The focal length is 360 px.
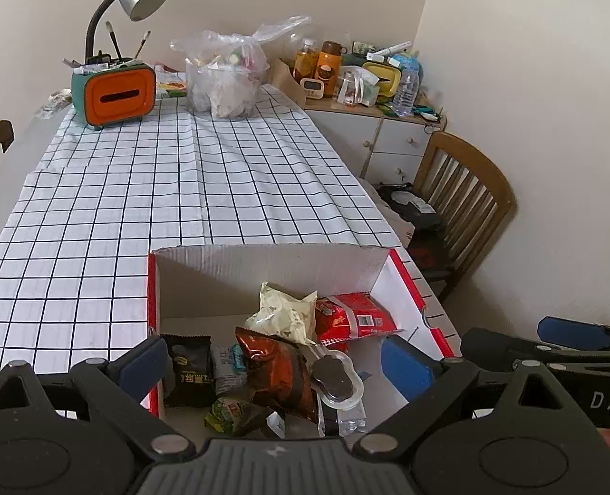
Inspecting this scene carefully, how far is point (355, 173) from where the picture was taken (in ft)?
4.11

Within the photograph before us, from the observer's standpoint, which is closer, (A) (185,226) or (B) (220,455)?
(B) (220,455)

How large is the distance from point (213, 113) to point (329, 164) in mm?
338

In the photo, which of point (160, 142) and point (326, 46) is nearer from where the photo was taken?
point (160, 142)

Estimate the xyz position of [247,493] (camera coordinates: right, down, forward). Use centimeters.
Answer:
(-0.8, 3.9, 4.6)

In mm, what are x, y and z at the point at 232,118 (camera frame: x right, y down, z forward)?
(-185, -340, 877)

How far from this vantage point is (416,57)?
1.33m

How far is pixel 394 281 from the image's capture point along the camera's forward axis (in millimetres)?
409

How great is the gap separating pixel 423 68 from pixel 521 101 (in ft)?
1.74

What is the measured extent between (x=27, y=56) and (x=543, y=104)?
1.65m

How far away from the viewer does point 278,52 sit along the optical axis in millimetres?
1127

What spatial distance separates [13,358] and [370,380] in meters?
0.42

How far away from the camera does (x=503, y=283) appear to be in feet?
3.51

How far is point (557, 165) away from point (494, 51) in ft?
1.46

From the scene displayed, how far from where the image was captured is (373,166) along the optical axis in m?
1.26

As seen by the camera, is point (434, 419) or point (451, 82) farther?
point (451, 82)

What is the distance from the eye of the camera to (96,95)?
0.65 m

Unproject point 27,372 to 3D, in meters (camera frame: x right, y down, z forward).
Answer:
(-0.072, 0.033, 0.068)

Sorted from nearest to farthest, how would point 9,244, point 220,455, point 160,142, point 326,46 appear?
point 220,455 < point 9,244 < point 160,142 < point 326,46

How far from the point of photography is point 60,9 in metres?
0.74

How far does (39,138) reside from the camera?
0.64 metres

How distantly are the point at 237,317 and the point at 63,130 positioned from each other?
2.186 ft

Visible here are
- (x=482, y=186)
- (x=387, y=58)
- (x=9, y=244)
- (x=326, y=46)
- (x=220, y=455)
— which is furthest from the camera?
(x=387, y=58)
